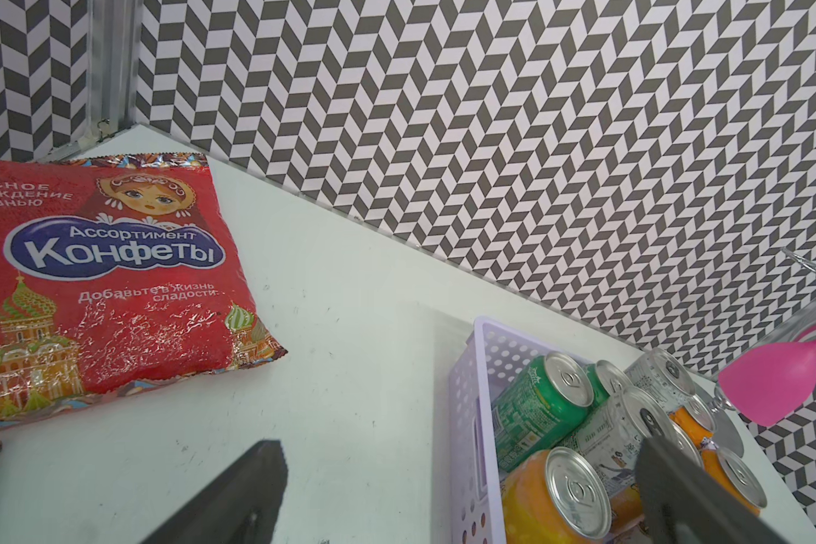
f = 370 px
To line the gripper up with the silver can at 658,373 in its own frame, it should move 22 cm right and 20 cm down.
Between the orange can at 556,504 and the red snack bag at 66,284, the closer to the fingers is the orange can.
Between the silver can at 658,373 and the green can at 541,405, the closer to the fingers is the green can.
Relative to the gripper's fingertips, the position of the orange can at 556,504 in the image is lower.
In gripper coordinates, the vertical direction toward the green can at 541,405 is down.
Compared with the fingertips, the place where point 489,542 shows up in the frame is lower.
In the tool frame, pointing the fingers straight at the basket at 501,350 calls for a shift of 6 cm right and 20 cm down.
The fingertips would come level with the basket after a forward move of 26 cm.
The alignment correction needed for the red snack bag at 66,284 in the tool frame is 26 cm left and 5 cm down.
